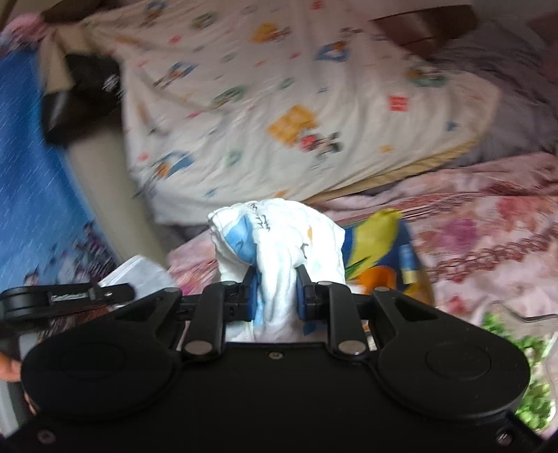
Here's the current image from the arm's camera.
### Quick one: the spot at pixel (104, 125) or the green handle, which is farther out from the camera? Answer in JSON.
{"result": null}

### Give the pixel coordinates of a bunched white cloth. Answer in JSON.
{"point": [279, 240]}

### How far is the spot at pixel (459, 88) located from the spot at pixel (352, 212)? I need it in centimeters. Answer in JSON.
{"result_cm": 40.2}

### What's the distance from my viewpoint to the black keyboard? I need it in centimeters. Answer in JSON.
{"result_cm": null}

